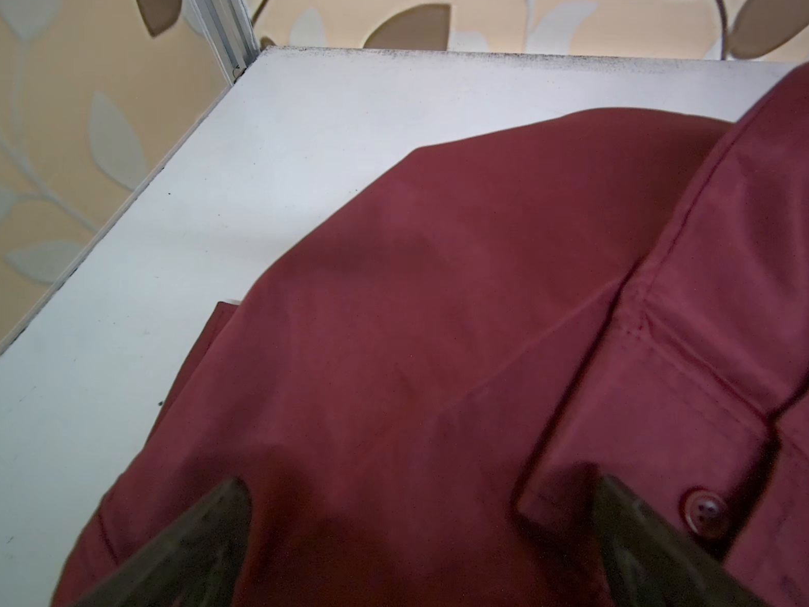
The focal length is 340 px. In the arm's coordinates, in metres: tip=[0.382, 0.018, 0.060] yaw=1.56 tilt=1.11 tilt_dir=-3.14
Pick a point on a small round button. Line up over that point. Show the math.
Small round button: pixel (702, 509)
Going straight down, the gripper lands at: (423, 520)
Error right in the image ≈ 0.073 m
Error up in the image ≈ -0.003 m
Image right, in the arm's axes = (cos(yaw), sin(yaw)) = (cos(1.56), sin(1.56)) = (0.011, 1.000)
Image up, in the arm's axes = (-sin(yaw), cos(yaw)) = (-1.000, 0.011)
Move = error right * image right + error up * image up = 0.073 * (0.011, 1.000) + (-0.003) * (-1.000, 0.011) = (0.004, 0.073) m
Goal = tip + move = (0.382, 0.018) + (0.004, 0.073) = (0.386, 0.091) m
Length of the move = sqrt(0.004^2 + 0.073^2) = 0.073 m
Lined up already (within 0.02 m)? 0.073 >= 0.02, so no
